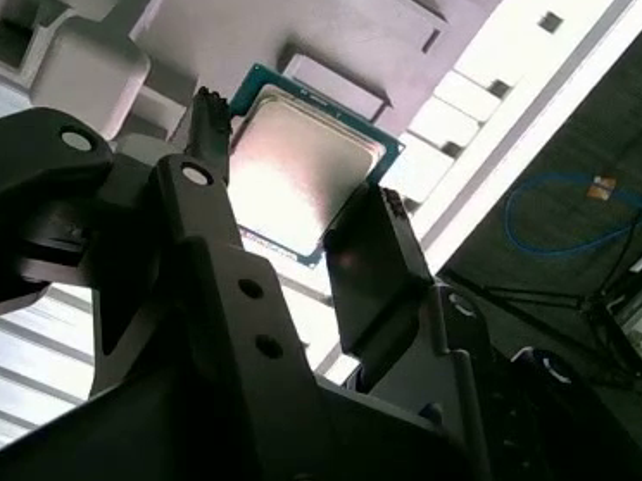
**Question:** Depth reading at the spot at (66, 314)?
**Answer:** 42.1cm

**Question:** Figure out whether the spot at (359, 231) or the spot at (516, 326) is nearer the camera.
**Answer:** The spot at (359, 231)

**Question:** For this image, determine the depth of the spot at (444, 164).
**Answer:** 38.8cm

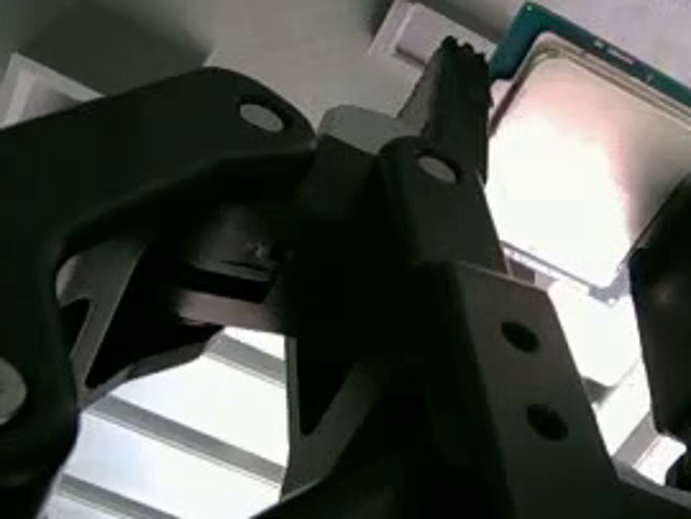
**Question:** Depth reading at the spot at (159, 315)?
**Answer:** 10.9cm

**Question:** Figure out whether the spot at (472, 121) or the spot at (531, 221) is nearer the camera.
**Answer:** The spot at (472, 121)

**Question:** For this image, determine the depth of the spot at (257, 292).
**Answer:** 11.2cm

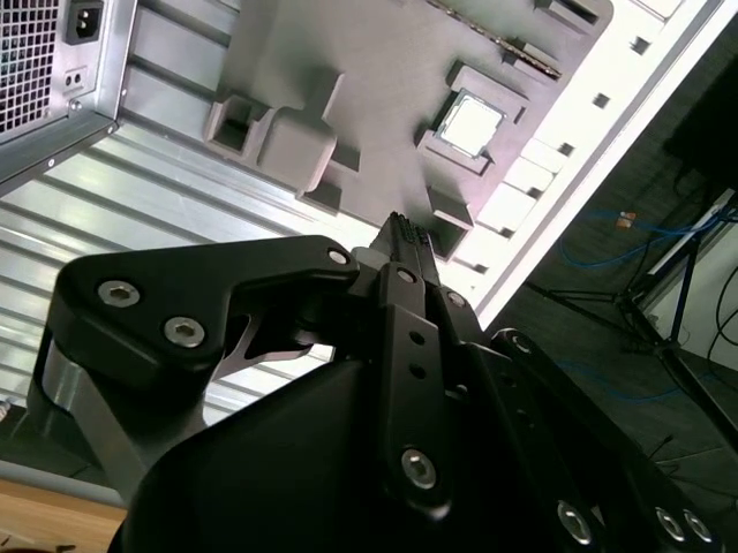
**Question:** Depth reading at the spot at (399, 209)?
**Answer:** 36.9cm

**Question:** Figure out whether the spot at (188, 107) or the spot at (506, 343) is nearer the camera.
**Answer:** The spot at (506, 343)

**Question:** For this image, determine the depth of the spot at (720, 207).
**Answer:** 102.2cm

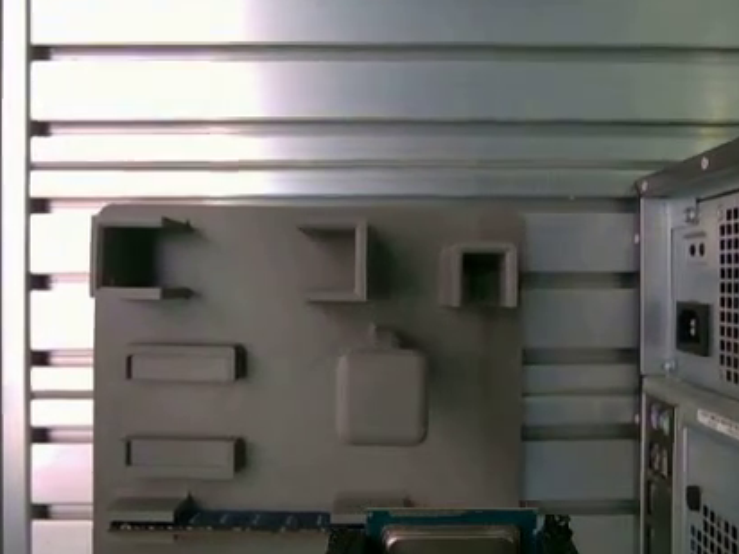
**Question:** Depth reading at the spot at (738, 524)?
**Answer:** 25.1cm

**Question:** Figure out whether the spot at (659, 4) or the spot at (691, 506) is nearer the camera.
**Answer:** The spot at (691, 506)

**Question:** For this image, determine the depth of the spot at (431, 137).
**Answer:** 37.0cm

